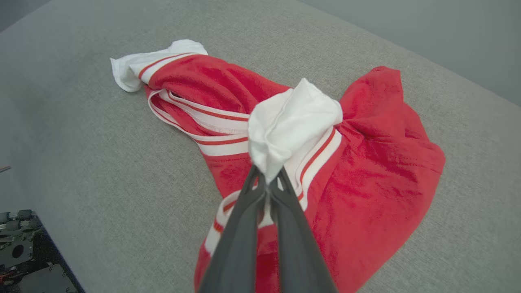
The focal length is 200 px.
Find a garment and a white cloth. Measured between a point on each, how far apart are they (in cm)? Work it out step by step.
Garment: at (364, 174), depth: about 18.1 cm
White cloth: at (292, 118), depth: about 12.0 cm
Offset across the image: about 8.7 cm
Depth offset = 18.1 - 12.0 = 6.1 cm
Straight-line distance = sqrt(offset across the image^2 + depth offset^2) = sqrt(8.7^2 + 6.1^2) = 10.6 cm
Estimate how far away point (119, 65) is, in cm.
24.0
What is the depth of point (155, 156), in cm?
21.4
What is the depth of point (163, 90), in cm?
21.6
